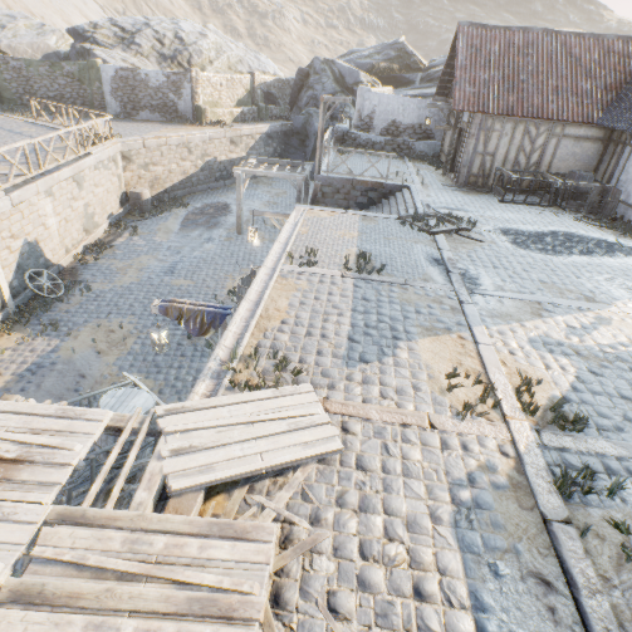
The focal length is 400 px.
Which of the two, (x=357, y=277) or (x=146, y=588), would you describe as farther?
(x=357, y=277)

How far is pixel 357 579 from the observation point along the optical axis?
375cm

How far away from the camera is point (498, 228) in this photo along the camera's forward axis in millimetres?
12767

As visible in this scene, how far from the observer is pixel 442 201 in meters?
14.9

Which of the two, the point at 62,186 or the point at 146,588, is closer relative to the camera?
the point at 146,588

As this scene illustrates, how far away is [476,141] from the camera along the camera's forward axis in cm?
1598

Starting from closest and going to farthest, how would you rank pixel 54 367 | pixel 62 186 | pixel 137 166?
pixel 54 367, pixel 62 186, pixel 137 166

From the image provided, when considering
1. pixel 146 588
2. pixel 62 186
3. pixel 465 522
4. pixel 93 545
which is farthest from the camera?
pixel 62 186

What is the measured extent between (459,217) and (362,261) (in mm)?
4894

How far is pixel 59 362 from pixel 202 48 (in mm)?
31935

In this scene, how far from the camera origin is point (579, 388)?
6.31m

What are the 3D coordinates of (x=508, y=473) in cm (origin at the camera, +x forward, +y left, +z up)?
(487, -229, -186)

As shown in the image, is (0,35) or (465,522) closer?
(465,522)

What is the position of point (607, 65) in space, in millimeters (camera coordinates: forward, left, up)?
(15693, -11624, 9988)

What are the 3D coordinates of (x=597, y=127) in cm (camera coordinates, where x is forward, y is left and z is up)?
(1528, -1086, 729)

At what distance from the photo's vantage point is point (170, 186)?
22.6 meters

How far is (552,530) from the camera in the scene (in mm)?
4241

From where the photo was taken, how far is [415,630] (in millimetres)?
3464

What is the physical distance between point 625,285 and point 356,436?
868 cm

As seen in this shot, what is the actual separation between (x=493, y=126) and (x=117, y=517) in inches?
690

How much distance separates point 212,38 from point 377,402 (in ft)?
131

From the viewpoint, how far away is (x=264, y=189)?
26.3 metres

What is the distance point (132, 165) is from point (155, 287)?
9.59m
